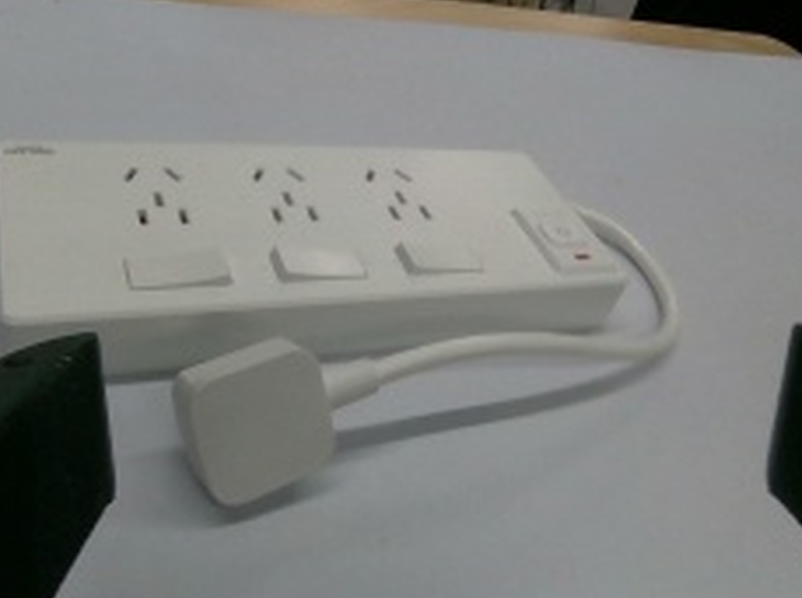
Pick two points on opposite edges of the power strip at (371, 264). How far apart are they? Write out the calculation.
True size ≈ 21.2 cm
Edges: (2, 256), (626, 270)
Apparent size = √((626 − 2)² + (270 − 256)²) = 624 px
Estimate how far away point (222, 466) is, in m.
0.189
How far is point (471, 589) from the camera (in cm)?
20.0
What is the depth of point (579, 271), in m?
0.276
